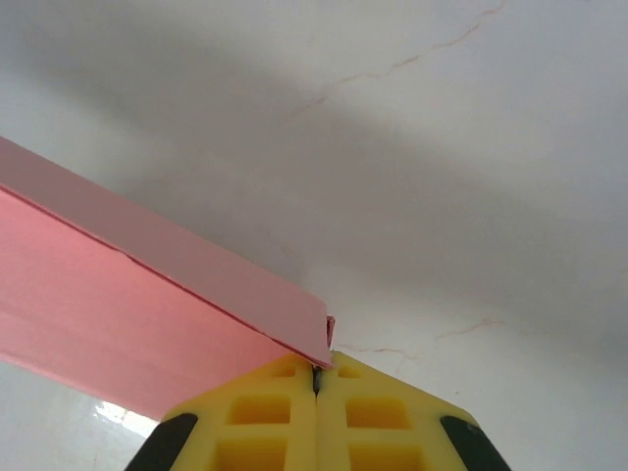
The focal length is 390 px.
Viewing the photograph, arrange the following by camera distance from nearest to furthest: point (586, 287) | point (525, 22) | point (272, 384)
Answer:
point (272, 384)
point (586, 287)
point (525, 22)

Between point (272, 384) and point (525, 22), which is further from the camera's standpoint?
point (525, 22)

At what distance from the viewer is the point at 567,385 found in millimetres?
203

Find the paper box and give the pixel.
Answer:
(128, 294)

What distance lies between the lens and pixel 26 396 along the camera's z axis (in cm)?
22.6

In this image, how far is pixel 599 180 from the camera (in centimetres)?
22.0

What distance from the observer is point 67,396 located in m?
0.22

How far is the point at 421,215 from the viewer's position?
225 millimetres

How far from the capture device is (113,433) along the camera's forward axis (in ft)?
0.72

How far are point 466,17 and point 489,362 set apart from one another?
0.21 m

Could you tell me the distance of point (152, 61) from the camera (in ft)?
0.85

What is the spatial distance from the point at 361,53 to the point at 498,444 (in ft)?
0.79

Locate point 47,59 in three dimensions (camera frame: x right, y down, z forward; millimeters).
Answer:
(-185, -123, 267)

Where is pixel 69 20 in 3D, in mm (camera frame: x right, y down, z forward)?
(-172, -153, 271)

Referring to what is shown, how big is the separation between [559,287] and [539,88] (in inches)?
4.72

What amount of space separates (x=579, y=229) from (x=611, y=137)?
0.06 meters

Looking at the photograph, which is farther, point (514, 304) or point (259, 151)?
point (259, 151)

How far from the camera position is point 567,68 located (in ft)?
0.77
